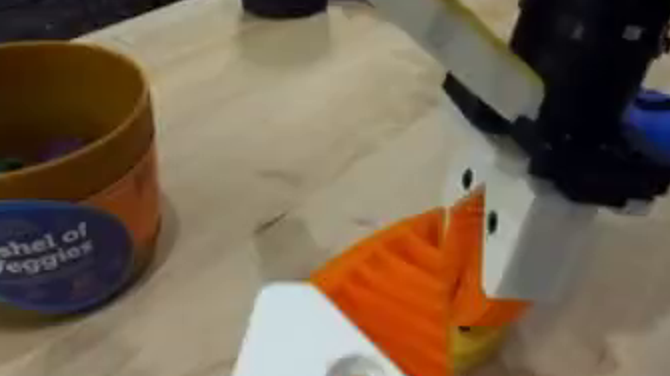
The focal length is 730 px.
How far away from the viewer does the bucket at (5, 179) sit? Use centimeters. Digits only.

33.9

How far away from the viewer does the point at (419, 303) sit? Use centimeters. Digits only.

16.1

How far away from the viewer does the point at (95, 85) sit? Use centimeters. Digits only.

45.3

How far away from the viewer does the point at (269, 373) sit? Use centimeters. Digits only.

13.6

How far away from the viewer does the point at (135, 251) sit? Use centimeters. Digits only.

41.1

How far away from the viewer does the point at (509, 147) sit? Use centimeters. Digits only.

29.3

